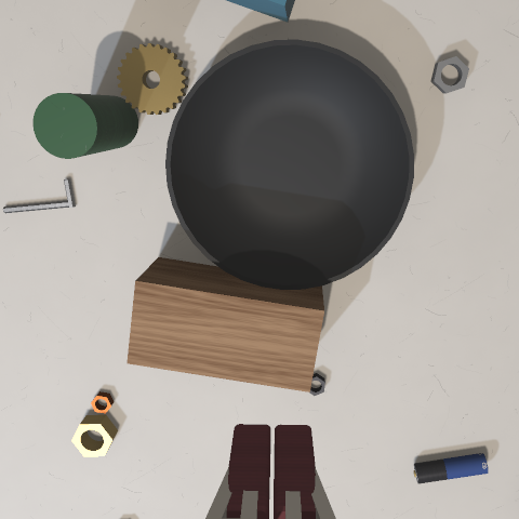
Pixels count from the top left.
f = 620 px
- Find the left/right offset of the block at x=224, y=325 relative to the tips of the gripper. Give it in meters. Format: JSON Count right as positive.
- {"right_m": -0.031}
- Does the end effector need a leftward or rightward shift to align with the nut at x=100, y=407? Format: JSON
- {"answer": "left"}
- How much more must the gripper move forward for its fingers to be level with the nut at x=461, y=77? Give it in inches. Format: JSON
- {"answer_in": 11.3}
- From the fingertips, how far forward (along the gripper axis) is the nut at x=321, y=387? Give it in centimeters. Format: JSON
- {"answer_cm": 29.7}
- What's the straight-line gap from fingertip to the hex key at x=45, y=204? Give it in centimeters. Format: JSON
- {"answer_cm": 34.0}
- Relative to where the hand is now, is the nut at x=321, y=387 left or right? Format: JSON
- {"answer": "right"}
